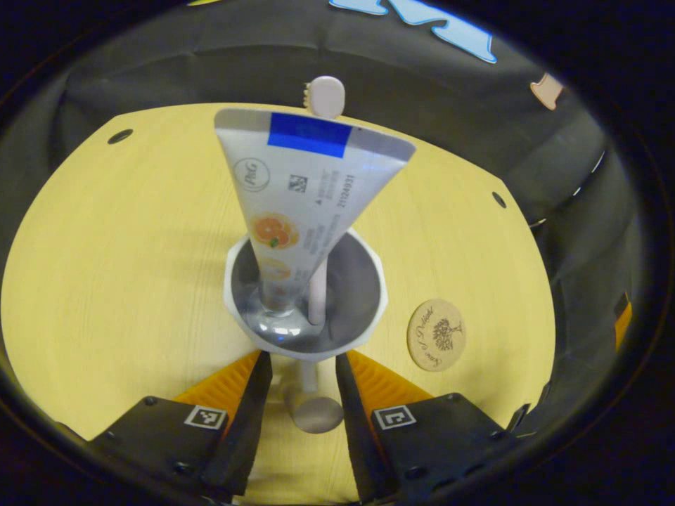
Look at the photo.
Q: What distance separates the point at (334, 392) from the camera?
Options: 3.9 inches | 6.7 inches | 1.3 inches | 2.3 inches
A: 6.7 inches
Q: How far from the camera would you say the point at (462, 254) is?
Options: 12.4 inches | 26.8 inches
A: 12.4 inches
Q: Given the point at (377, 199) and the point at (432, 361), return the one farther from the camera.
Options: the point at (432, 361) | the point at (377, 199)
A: the point at (377, 199)
